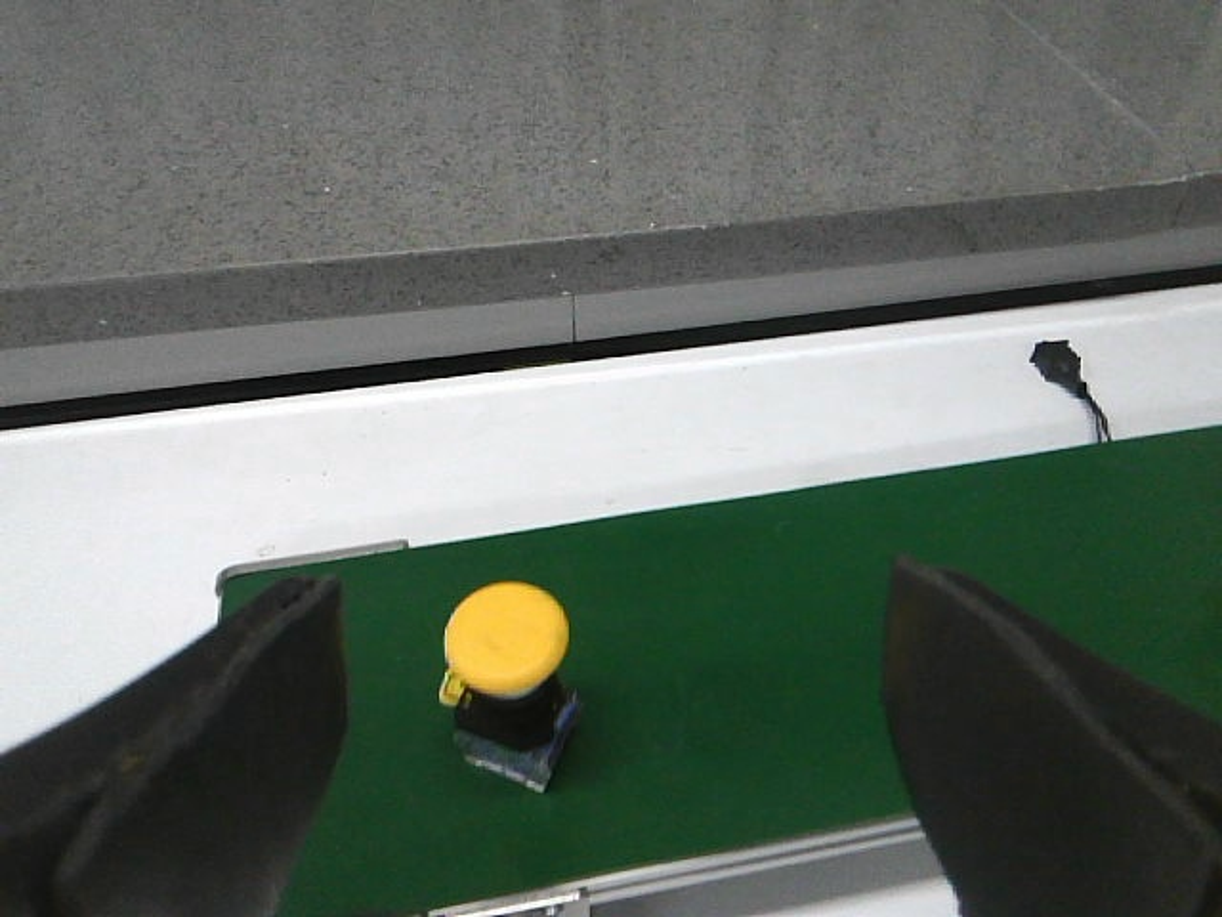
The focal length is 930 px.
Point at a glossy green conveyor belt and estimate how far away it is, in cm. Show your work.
Pixel: (722, 663)
Endpoints: (726, 503), (777, 837)
Span in the image = sqrt((777 - 726)^2 + (837 - 503)^2) = 338 px
Actual span: about 14.2 cm
Depth = focal length * actual span / span in the image = 930 * 14.2 / 338 = 39.1 cm
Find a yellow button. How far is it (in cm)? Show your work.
Pixel: (506, 631)
Endpoints: (445, 639), (568, 639)
Span in the image = 568 - 445 = 123 px
Actual span: about 3.6 cm
Depth = focal length * actual span / span in the image = 930 * 3.6 / 123 = 27.2 cm
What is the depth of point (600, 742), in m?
0.34
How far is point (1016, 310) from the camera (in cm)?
62.0
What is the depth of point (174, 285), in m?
0.50
